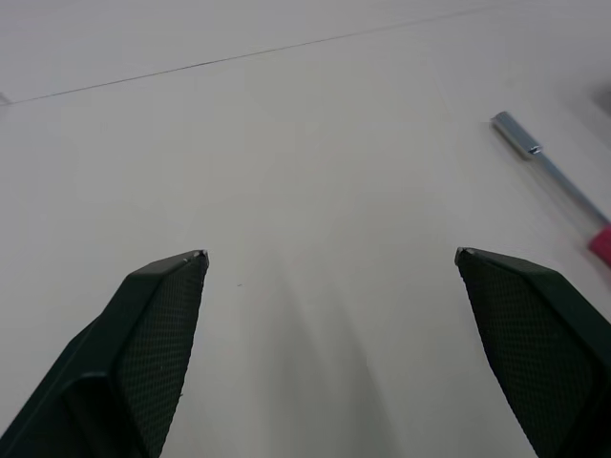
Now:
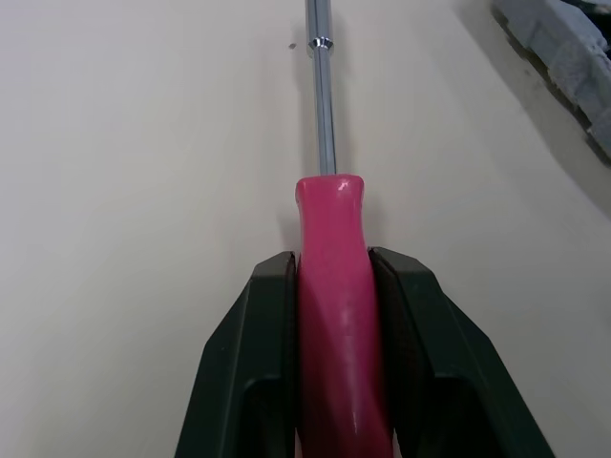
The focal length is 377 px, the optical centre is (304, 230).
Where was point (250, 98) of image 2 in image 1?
[493, 154]
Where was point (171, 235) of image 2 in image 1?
[483, 240]
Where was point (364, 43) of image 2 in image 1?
[553, 120]
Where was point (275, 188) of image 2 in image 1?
[541, 211]
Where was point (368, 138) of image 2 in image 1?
[586, 180]
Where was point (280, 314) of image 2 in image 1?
on the gripper
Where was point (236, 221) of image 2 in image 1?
[525, 231]
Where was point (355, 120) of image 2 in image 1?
[572, 169]
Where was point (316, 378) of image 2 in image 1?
out of view
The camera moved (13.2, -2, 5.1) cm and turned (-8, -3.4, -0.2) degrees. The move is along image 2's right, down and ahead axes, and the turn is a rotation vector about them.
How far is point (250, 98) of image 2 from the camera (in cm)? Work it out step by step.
In image 1: (493, 154)
Lens distortion: small
Corrected for the turn = (493, 154) rotated by (8, 3.4, 0.2) degrees = (531, 94)
Parallax in x = 531 − 250 = 281 px
Pixels from centre = 531 − 304 = 227 px
Depth = (focal length × move right − pixels from centre × move ahead) / parallax = (377 × 13.2 − 227 × 5.1) / 281 = (4976.4 − 1157.7) / 281 = 3818.7 / 281 = 13.6 cm
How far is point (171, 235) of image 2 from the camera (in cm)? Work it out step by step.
In image 1: (483, 240)
Lens distortion: small
Corrected for the turn = (483, 240) rotated by (8, 3.4, 0.2) degrees = (513, 187)
Parallax in x = 513 − 171 = 342 px
Pixels from centre = 513 − 304 = 209 px
Depth = (focal length × move right − pixels from centre × move ahead) / parallax = (377 × 13.2 − 209 × 5.1) / 342 = (4976.4 − 1065.9) / 342 = 3910.5 / 342 = 11.4 cm
